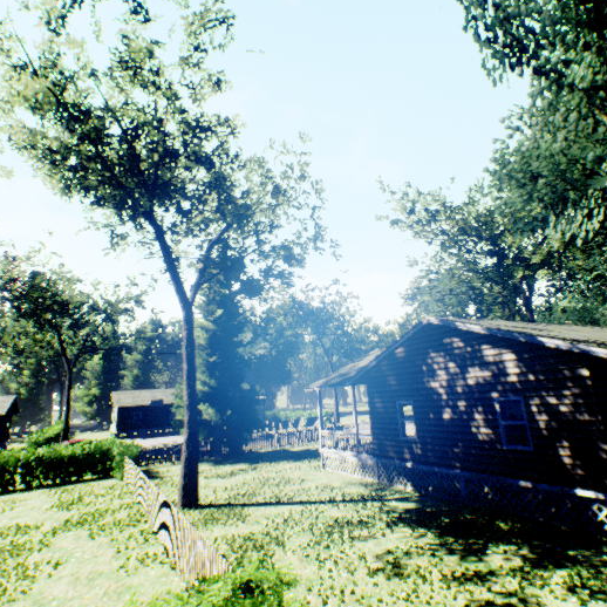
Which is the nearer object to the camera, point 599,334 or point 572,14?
point 572,14

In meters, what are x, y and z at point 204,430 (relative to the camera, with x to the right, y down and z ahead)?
(-6.94, 8.98, 28.06)

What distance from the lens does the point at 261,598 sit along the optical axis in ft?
15.6

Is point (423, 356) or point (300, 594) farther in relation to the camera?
point (423, 356)

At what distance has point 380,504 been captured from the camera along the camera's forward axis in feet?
46.6

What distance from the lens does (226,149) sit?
19.1 m

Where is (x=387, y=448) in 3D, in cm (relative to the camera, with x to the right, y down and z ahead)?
(384, 649, 1720)

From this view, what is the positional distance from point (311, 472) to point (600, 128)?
21.2 meters

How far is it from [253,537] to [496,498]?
25.9 feet

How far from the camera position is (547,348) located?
10990mm

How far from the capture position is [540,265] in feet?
98.9

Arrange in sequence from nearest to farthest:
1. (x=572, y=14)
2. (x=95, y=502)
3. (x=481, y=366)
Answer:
(x=572, y=14), (x=481, y=366), (x=95, y=502)

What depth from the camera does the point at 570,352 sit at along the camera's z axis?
34.2 ft

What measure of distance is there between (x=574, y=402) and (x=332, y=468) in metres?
14.6

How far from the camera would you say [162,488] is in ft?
68.0

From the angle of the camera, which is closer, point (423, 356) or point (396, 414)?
point (423, 356)

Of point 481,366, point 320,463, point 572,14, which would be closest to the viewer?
point 572,14

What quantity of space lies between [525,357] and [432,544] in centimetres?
606

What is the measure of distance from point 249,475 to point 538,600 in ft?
56.1

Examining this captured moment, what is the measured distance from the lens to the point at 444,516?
1239 cm

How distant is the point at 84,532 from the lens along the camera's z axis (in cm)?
1436

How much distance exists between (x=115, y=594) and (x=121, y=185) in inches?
652

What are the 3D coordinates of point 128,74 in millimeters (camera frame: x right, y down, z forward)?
(-6542, -8632, 14039)
